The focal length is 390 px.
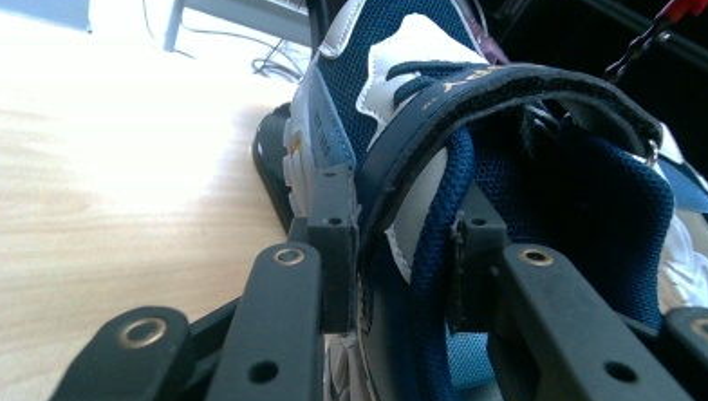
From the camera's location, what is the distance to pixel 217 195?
334 millimetres

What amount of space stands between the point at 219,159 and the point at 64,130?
4.66 inches

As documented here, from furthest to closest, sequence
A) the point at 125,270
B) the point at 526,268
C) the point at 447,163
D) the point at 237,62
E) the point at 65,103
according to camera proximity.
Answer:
the point at 237,62
the point at 65,103
the point at 125,270
the point at 447,163
the point at 526,268

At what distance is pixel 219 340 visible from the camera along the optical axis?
0.07 meters

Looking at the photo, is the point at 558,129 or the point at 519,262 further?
the point at 558,129

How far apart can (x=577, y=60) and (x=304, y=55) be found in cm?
149.5

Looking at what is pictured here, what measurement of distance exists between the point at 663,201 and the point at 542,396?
0.06 m

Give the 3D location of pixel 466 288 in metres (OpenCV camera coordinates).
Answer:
(0.024, 0.018, 0.081)

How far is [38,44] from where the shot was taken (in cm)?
37.0

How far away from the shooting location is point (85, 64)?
0.38 meters

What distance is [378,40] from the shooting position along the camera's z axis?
145mm

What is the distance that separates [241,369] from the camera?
0.05 meters

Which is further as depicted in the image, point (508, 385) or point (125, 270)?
point (125, 270)

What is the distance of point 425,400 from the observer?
81 millimetres

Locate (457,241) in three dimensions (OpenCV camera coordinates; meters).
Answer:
(0.022, 0.008, 0.081)

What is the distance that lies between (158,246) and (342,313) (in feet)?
0.75

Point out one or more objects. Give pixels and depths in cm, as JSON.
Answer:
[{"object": "strap", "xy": [486, 96], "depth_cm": 8.7}]

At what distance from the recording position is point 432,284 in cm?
8.3
